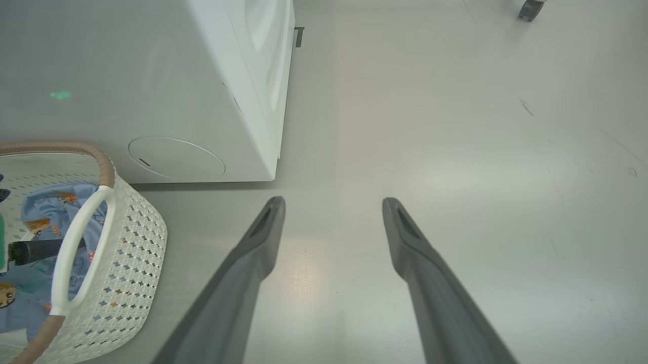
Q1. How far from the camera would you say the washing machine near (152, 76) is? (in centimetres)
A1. Close to 18.5 cm.

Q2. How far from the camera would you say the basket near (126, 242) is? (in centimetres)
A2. Close to 24.2 cm.

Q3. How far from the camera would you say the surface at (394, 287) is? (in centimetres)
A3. Close to 29.5 cm.

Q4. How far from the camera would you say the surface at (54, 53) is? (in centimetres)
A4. Close to 16.4 cm.

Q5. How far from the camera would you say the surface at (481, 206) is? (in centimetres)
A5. Close to 34.2 cm.

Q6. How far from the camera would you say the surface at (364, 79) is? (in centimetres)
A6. Close to 47.1 cm.

